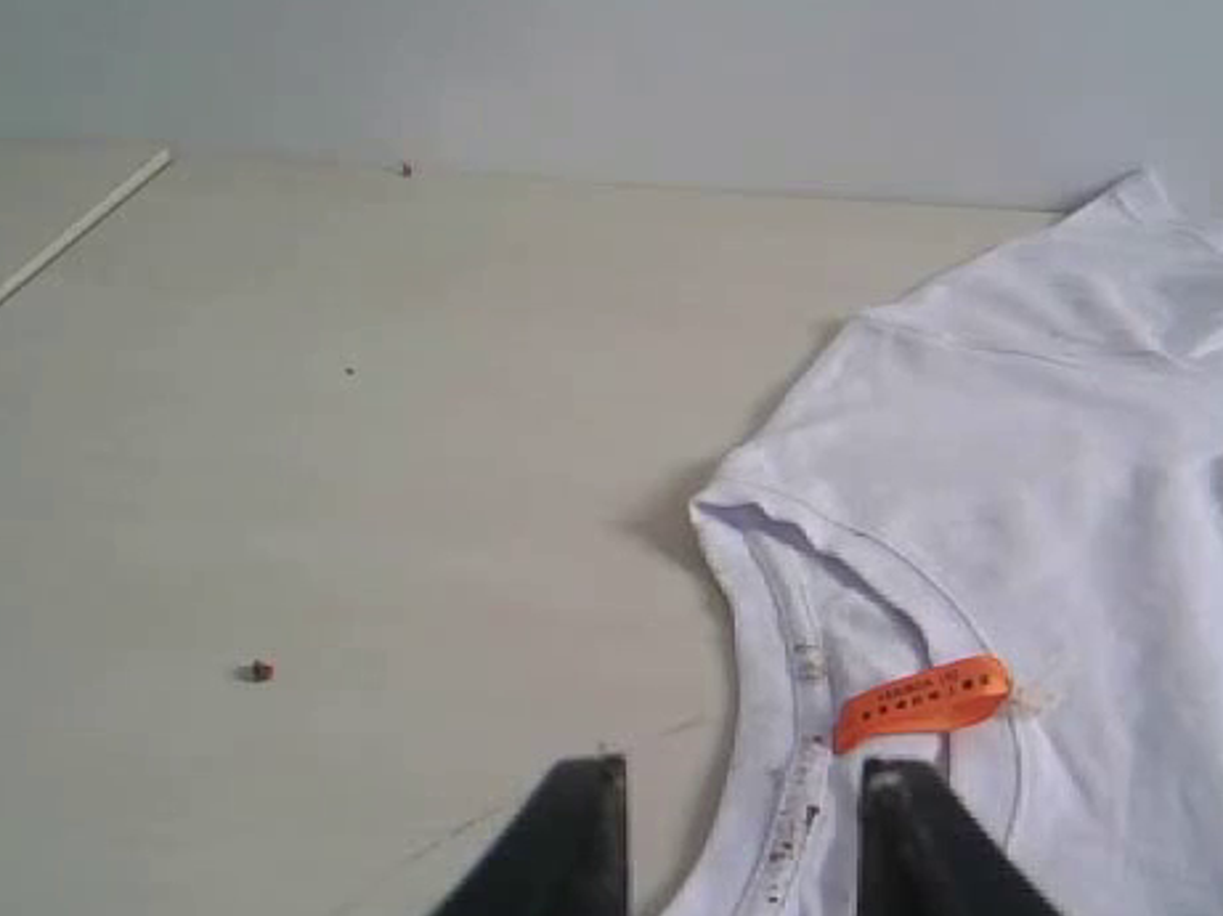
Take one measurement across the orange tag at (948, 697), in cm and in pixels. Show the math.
Physical span ~ 4.9 cm
Opposite edges: (837, 733), (1009, 678)
Span in the image = sqrt((1009 - 837)**2 + (733 - 678)**2) = 181 px
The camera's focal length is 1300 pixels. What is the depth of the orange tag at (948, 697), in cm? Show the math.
Depth = focal length * physical span / span in the image = 1300 * 4.9 / 181 = 35.2 cm
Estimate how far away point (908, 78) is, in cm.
63.5
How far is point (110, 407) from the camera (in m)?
0.493
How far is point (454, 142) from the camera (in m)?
0.676
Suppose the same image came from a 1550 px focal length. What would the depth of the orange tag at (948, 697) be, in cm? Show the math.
Depth = focal length * physical span / span in the image = 1550 * 4.9 / 181 = 42.0 cm
